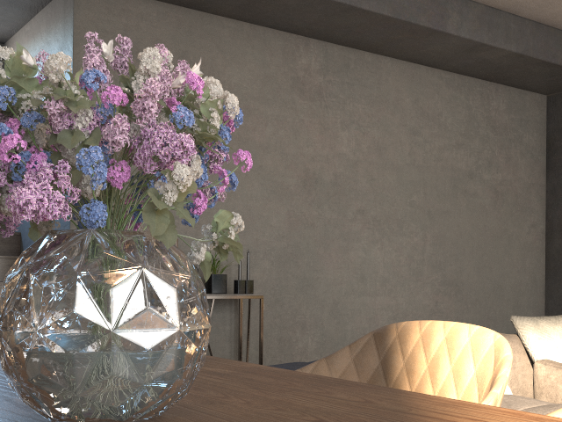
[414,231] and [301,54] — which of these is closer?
[301,54]

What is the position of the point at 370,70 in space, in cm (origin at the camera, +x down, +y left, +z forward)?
(-112, -72, 631)

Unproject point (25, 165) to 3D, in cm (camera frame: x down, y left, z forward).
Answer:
(-4, 23, 72)

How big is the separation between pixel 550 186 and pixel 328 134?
8.68ft

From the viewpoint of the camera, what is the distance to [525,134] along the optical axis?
288 inches

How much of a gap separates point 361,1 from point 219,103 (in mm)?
4762

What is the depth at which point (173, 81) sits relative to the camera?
2.57 ft

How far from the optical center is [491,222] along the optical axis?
699 centimetres

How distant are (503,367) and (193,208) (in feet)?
2.34

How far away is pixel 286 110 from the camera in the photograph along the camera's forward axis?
5.84m

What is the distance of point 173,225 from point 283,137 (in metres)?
5.10

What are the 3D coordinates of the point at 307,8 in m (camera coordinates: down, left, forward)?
(-1.36, -0.19, 5.37)

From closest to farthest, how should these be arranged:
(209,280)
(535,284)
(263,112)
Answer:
(209,280) → (263,112) → (535,284)

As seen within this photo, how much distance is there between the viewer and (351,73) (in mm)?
6201

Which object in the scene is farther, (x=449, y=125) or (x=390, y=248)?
(x=449, y=125)

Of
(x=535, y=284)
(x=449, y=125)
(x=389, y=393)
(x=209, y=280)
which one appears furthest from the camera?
(x=535, y=284)

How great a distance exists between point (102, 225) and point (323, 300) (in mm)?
5243

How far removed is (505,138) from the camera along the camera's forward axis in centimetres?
716

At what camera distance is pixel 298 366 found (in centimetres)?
301

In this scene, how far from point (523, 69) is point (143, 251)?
6.41m

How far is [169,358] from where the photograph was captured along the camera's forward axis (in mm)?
746

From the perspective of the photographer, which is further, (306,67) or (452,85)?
(452,85)

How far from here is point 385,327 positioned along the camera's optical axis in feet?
5.43
